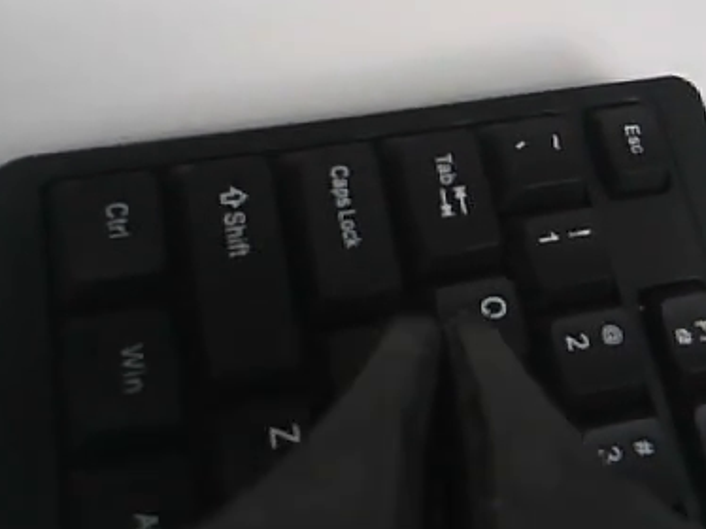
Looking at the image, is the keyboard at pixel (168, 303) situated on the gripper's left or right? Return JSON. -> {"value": "left"}
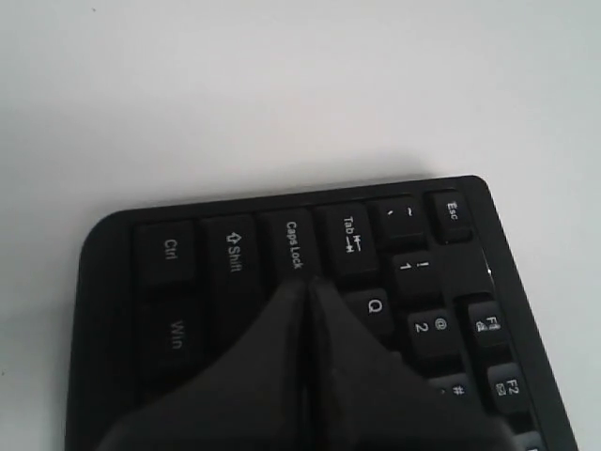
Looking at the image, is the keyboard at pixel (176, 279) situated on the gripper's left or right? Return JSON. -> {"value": "left"}
